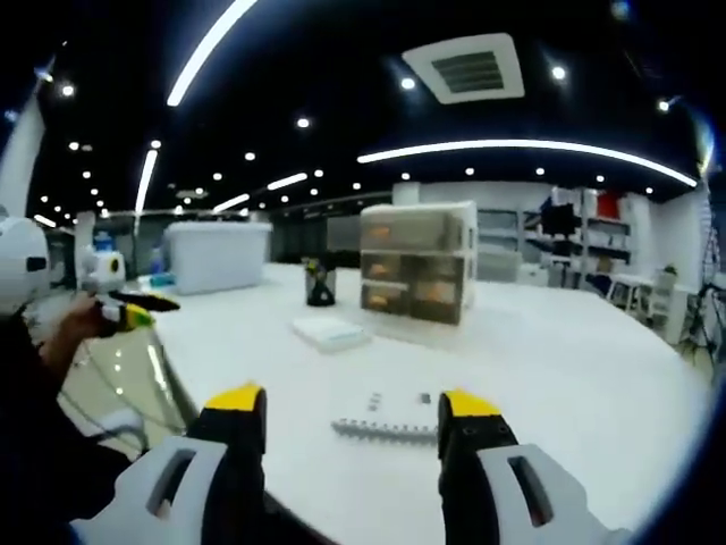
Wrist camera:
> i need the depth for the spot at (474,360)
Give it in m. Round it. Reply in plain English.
The spot at (474,360) appears at a camera distance of 0.29 meters.
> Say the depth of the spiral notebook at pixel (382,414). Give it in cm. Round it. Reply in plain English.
The estimated depth of the spiral notebook at pixel (382,414) from the camera is 18 centimeters.
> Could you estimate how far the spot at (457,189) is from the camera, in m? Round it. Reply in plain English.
The z-distance from the camera to the spot at (457,189) is 4.95 meters.
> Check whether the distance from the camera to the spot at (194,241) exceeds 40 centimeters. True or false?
true
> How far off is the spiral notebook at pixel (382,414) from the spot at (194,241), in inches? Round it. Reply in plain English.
The distance of the spot at (194,241) from the spiral notebook at pixel (382,414) is about 30 inches.
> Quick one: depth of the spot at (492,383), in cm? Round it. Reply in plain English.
Looking through the camera, the spot at (492,383) is about 23 centimeters away.
